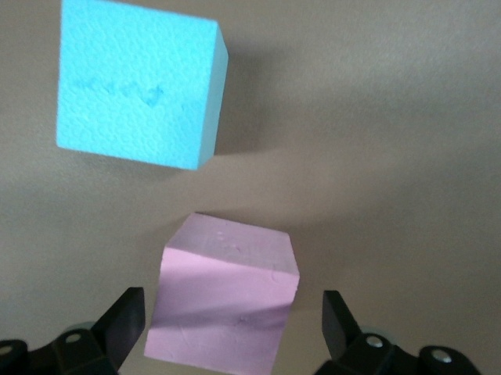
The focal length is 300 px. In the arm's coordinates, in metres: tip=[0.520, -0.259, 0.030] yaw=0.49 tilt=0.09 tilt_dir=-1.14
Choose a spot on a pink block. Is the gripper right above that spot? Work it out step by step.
Pink block: pixel (222, 301)
Going straight down, the gripper lands at: (233, 305)
Gap right in the image ≈ -0.004 m
Gap up in the image ≈ 0.014 m
Image right, in the arm's axes = (cos(yaw), sin(yaw)) = (cos(0.49), sin(0.49)) = (0.882, 0.471)
Image up, in the arm's axes = (-sin(yaw), cos(yaw)) = (-0.471, 0.882)
Move = gap right * image right + gap up * image up = -0.004 * (0.882, 0.471) + 0.014 * (-0.471, 0.882) = (-0.010, 0.010) m
Target = tip + move = (0.520, -0.259) + (-0.010, 0.010) = (0.510, -0.249) m
Length of the move = sqrt((-0.010)^2 + 0.010^2) = 0.014 m
Lined up (within 0.02 m)? 0.014 < 0.02, so yes
